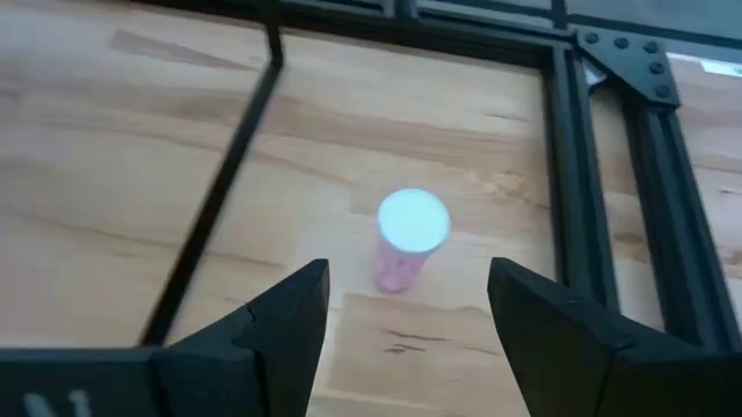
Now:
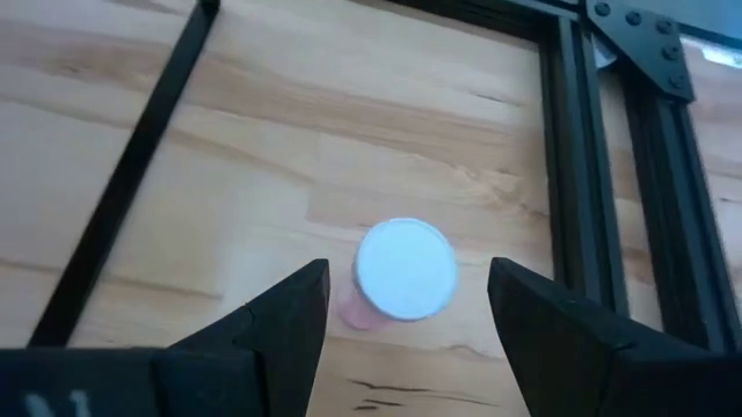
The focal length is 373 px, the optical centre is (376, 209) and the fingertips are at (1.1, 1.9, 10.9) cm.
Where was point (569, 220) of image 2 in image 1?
[565, 211]
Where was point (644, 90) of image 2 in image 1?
[636, 101]
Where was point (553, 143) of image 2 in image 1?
[552, 148]
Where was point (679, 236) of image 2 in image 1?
[667, 221]
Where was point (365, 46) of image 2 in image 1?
[396, 83]
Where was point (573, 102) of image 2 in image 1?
[565, 114]
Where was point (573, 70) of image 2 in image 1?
[565, 88]
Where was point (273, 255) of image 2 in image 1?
[324, 237]
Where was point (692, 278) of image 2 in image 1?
[679, 255]
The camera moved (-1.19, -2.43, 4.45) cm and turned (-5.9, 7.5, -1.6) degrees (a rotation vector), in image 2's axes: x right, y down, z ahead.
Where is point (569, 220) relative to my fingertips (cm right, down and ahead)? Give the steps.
Same point in image 1: (565, 211)
Lens distortion: small
Without the rotation = (565, 211) rotated by (5.9, -7.5, 1.6) degrees = (508, 178)
Parallax in x = 508 - 569 = -61 px
Pixels from centre = 508 - 376 = 132 px
Depth = (focal length × move right - pixels from centre × move ahead) / parallax = (373 × (-1.19) - 132 × 4.45) / (-61) = (-443.87 - 587.4) / (-61) = -1031.27 / (-61) = 16.9 cm
Right of the camera = (x - centre x) × depth / focal length = (569 - 376) × 16.9 / 373 = 8.7 cm
Down from the camera = (y - centre y) × depth / focal length = (220 - 209) × 16.9 / 373 = 0.5 cm
Offset = (right, down, depth) - fingertips = (8.7, 0.5, 16.9) - (1.1, 1.9, 10.9) = (7.6, -1.4, 6.0) cm
Would the fingertips close on that exact spot? no
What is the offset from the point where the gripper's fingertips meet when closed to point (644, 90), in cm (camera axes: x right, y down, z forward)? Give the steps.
Same point in image 1: (636, 101)
Lens distortion: small
Without the rotation = (636, 101) rotated by (5.9, -7.5, 1.6) degrees = (579, 75)
Parallax in x = 579 - 644 = -65 px
Pixels from centre = 579 - 376 = 203 px
Depth = (focal length × move right - pixels from centre × move ahead) / parallax = (373 × (-1.19) - 203 × 4.45) / (-65) = (-443.87 - 903.35) / (-65) = -1347.22 / (-65) = 20.7 cm
Right of the camera ≈ 15.1 cm
Down from the camera ≈ -6.7 cm
Offset = (right, down, depth) - fingertips = (15.1, -6.7, 20.7) - (1.1, 1.9, 10.9) = (14.0, -8.6, 9.8) cm
Would the fingertips close on that exact spot? no
